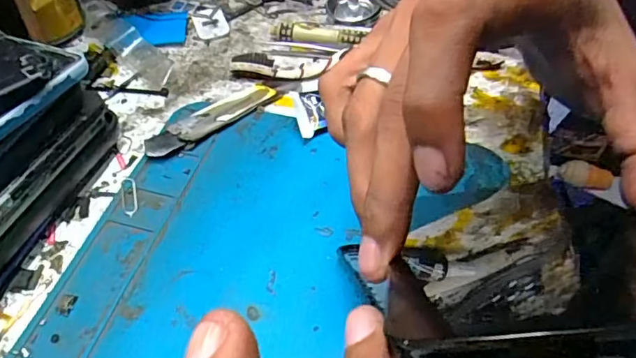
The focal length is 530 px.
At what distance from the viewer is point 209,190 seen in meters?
0.28

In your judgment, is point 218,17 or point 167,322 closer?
point 167,322

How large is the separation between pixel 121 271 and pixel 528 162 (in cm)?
22.0

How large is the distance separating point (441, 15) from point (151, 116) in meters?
0.24

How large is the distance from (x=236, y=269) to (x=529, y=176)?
0.16 m

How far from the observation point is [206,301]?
0.778ft

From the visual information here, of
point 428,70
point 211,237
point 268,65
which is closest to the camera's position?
point 428,70

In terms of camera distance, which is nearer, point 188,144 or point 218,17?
point 188,144

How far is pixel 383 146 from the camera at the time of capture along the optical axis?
153mm

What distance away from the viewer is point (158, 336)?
0.741 ft

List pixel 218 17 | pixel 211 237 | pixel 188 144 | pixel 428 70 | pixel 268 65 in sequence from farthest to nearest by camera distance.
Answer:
pixel 218 17, pixel 268 65, pixel 188 144, pixel 211 237, pixel 428 70

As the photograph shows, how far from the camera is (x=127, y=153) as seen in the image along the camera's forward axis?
0.995ft

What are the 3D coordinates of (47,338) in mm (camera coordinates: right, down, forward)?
(-117, 69, 225)

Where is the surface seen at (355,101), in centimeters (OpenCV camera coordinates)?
(1.2, -2.6, 17.6)

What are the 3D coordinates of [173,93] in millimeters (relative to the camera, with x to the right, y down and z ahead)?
(-96, -57, 342)

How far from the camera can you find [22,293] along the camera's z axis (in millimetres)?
241

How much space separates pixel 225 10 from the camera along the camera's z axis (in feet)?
1.34

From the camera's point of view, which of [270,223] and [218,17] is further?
[218,17]

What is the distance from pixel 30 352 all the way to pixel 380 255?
6.49 inches

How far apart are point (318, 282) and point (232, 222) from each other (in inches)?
2.18

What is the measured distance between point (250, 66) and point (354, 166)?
0.618ft

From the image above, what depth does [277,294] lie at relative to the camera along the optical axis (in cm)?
24.2

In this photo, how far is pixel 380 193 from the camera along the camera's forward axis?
0.15 metres
